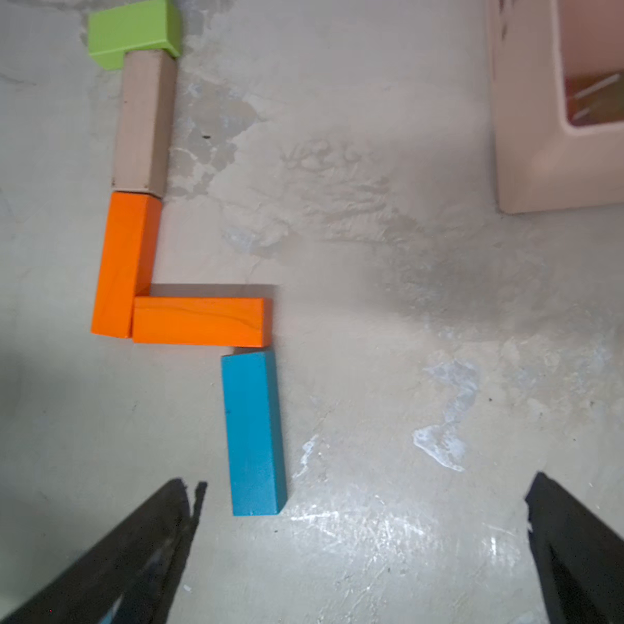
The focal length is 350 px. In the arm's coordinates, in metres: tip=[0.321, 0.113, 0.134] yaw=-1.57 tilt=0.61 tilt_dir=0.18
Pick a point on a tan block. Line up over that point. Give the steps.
Tan block: pixel (148, 68)
Going straight down, the gripper lands at: (385, 428)
Gap right in the picture ≈ -0.159 m
Gap up in the picture ≈ 0.220 m
Picture right, in the arm's axes = (cos(yaw), sin(yaw)) = (cos(-1.57), sin(-1.57)) = (0.001, -1.000)
Picture up, in the arm's axes = (-sin(yaw), cos(yaw)) = (1.000, 0.001)
Move = gap right · picture right + gap up · picture up = -0.159 · (0.001, -1.000) + 0.220 · (1.000, 0.001) = (0.220, 0.159) m
Goal = tip + move = (0.321, 0.113) + (0.220, 0.159) = (0.541, 0.272) m
Length of the move = √(0.220² + 0.159²) = 0.271 m
Lined up to begin with (within 0.02 m)? 0.271 ≥ 0.02, so no
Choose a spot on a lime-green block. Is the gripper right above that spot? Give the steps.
Lime-green block: pixel (144, 24)
Going straight down, the gripper lands at: (385, 428)
Gap right in the picture ≈ -0.162 m
Gap up in the picture ≈ 0.249 m
Picture right, in the arm's axes = (cos(yaw), sin(yaw)) = (cos(-1.57), sin(-1.57)) = (0.001, -1.000)
Picture up, in the arm's axes = (-sin(yaw), cos(yaw)) = (1.000, 0.001)
Move = gap right · picture right + gap up · picture up = -0.162 · (0.001, -1.000) + 0.249 · (1.000, 0.001) = (0.249, 0.162) m
Goal = tip + move = (0.321, 0.113) + (0.249, 0.162) = (0.570, 0.275) m
Length of the move = √(0.249² + 0.162²) = 0.297 m
Lined up (within 0.02 m)? 0.297 ≥ 0.02, so no
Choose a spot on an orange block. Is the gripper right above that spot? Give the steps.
Orange block: pixel (134, 211)
Going straight down, the gripper lands at: (385, 428)
Gap right in the picture ≈ -0.165 m
Gap up in the picture ≈ 0.128 m
Picture right, in the arm's axes = (cos(yaw), sin(yaw)) = (cos(-1.57), sin(-1.57)) = (0.001, -1.000)
Picture up, in the arm's axes = (-sin(yaw), cos(yaw)) = (1.000, 0.001)
Move = gap right · picture right + gap up · picture up = -0.165 · (0.001, -1.000) + 0.128 · (1.000, 0.001) = (0.128, 0.165) m
Goal = tip + move = (0.321, 0.113) + (0.128, 0.165) = (0.449, 0.278) m
Length of the move = √(0.128² + 0.165²) = 0.209 m
Lined up (within 0.02 m)? 0.209 ≥ 0.02, so no
